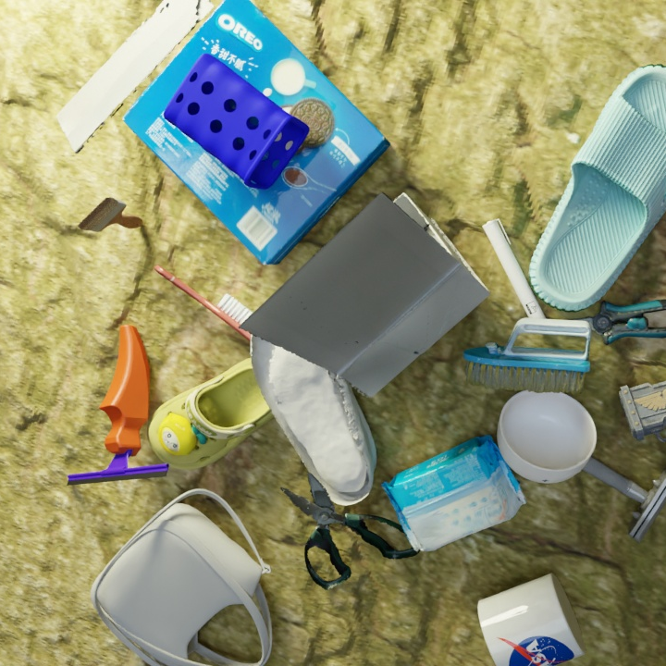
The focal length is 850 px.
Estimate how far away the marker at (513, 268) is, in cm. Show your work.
Edges: (489, 220), (535, 318)
Real span parallel to the image plane ≈ 12.0 cm
Span in pixels = √((535 − 489)² + (318 − 220)²) = 108 px
Depth = focal length × real span / span in pixels = 850 × 12.0 / 108 = 94.4 cm
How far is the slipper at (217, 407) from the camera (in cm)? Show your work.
Edges: (153, 450), (262, 393)
Real span parallel to the image plane ≈ 14.3 cm
Span in pixels = √((262 − 153)² + (450 − 393)²) = 123 px
Depth = focal length × real span / span in pixels = 850 × 14.3 / 123 = 98.8 cm
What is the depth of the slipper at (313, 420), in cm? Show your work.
Edges: (255, 336), (358, 502)
Real span parallel to the image plane ≈ 22.2 cm
Span in pixels = √((358 − 255)² + (502 − 336)²) = 195 px
Depth = focal length × real span / span in pixels = 850 × 22.2 / 195 = 96.8 cm
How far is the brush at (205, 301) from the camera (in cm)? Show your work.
Edges: (155, 265), (251, 337)
Real span parallel to the image plane ≈ 14.0 cm
Span in pixels = √((251 − 155)² + (337 − 265)²) = 120 px
Depth = focal length × real span / span in pixels = 850 × 14.0 / 120 = 99.2 cm
